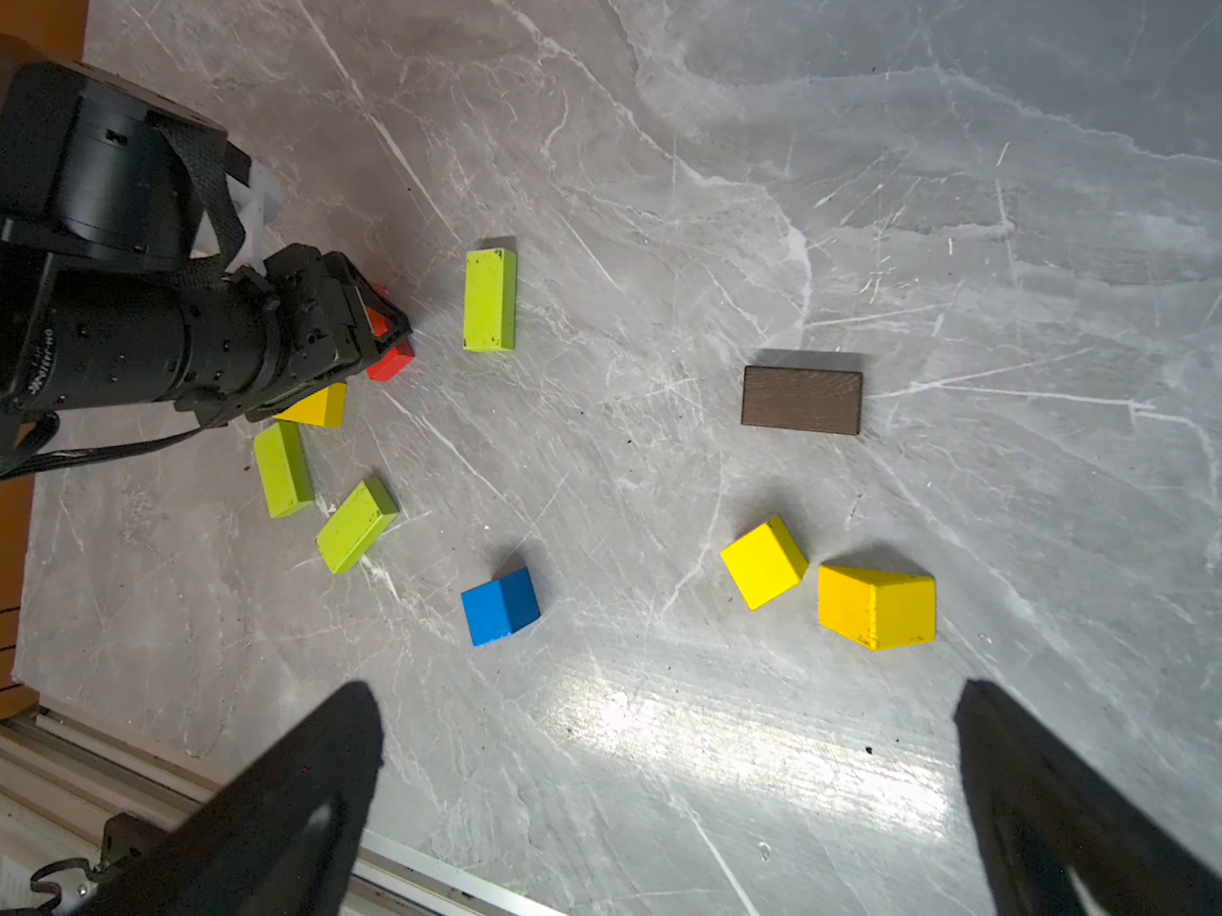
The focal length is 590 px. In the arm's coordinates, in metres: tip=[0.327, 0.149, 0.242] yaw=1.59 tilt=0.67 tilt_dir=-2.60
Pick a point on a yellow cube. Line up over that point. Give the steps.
Yellow cube: pixel (763, 558)
Going straight down, the gripper lands at: (824, 524)
Error right in the picture ~ -0.026 m
Error up in the picture ~ -0.013 m
Picture right, in the arm's axes = (cos(yaw), sin(yaw)) = (cos(1.59), sin(1.59)) = (-0.019, 1.000)
Picture up, in the arm's axes = (-sin(yaw), cos(yaw)) = (-1.000, -0.019)
Move = error right * picture right + error up * picture up = -0.026 * (-0.019, 1.000) + (-0.013) * (-1.000, -0.019) = (0.013, -0.026) m
Goal = tip + move = (0.327, 0.149) + (0.013, -0.026) = (0.340, 0.123) m
Distance to move = sqrt(0.013**2 + (-0.026)**2) = 0.029 m
Lined up before the move (within 0.02 m)? 0.029 >= 0.02, so no
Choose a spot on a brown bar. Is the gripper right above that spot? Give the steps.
Brown bar: pixel (792, 398)
Going straight down, the gripper lands at: (824, 524)
Error right in the picture ~ -0.012 m
Error up in the picture ~ 0.060 m
Picture right, in the arm's axes = (cos(yaw), sin(yaw)) = (cos(1.59), sin(1.59)) = (-0.019, 1.000)
Picture up, in the arm's axes = (-sin(yaw), cos(yaw)) = (-1.000, -0.019)
Move = error right * picture right + error up * picture up = -0.012 * (-0.019, 1.000) + 0.060 * (-1.000, -0.019) = (-0.060, -0.013) m
Goal = tip + move = (0.327, 0.149) + (-0.060, -0.013) = (0.267, 0.136) m
Distance to move = sqrt((-0.060)**2 + (-0.013)**2) = 0.061 m
Lined up (within 0.02 m)? 0.061 >= 0.02, so no
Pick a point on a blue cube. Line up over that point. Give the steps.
Blue cube: pixel (502, 605)
Going straight down, the gripper lands at: (824, 524)
Error right in the picture ~ -0.178 m
Error up in the picture ~ -0.047 m
Picture right, in the arm's axes = (cos(yaw), sin(yaw)) = (cos(1.59), sin(1.59)) = (-0.019, 1.000)
Picture up, in the arm's axes = (-sin(yaw), cos(yaw)) = (-1.000, -0.019)
Move = error right * picture right + error up * picture up = -0.178 * (-0.019, 1.000) + (-0.047) * (-1.000, -0.019) = (0.050, -0.177) m
Goal = tip + move = (0.327, 0.149) + (0.050, -0.177) = (0.377, -0.028) m
Distance to move = sqrt(0.050**2 + (-0.177)**2) = 0.184 m
Lined up before the move (within 0.02 m)? 0.184 >= 0.02, so no
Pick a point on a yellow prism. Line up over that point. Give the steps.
Yellow prism: pixel (322, 417)
Going straight down, the gripper lands at: (824, 524)
Error right in the picture ~ -0.344 m
Error up in the picture ~ 0.059 m
Picture right, in the arm's axes = (cos(yaw), sin(yaw)) = (cos(1.59), sin(1.59)) = (-0.019, 1.000)
Picture up, in the arm's axes = (-sin(yaw), cos(yaw)) = (-1.000, -0.019)
Move = error right * picture right + error up * picture up = -0.344 * (-0.019, 1.000) + 0.059 * (-1.000, -0.019) = (-0.052, -0.345) m
Goal = tip + move = (0.327, 0.149) + (-0.052, -0.345) = (0.275, -0.196) m
Distance to move = sqrt((-0.052)**2 + (-0.345)**2) = 0.349 m
Lined up before the move (within 0.02 m)? 0.349 >= 0.02, so no
